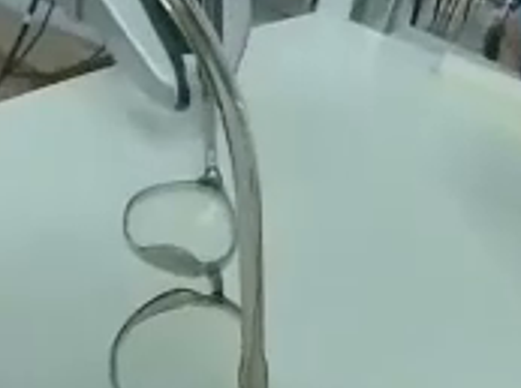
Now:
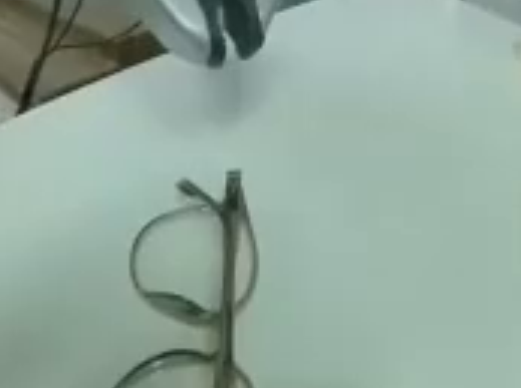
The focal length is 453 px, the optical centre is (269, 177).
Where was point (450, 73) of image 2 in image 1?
[378, 90]
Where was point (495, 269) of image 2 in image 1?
[428, 231]
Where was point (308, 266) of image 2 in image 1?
[277, 225]
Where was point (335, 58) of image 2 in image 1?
[280, 75]
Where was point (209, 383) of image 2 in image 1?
[207, 309]
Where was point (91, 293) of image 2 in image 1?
[94, 244]
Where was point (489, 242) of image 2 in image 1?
[421, 212]
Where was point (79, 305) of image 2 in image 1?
[84, 253]
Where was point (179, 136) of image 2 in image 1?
[154, 128]
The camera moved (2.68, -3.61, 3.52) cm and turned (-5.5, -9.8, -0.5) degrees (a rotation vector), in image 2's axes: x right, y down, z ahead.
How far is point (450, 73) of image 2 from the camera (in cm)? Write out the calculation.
Match in image 1: (378, 90)
Lens distortion: too large to triangulate
Depth ≈ 35.7 cm
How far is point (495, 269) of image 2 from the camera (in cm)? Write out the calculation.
Match in image 1: (428, 231)
Lens distortion: too large to triangulate
Depth ≈ 20.6 cm
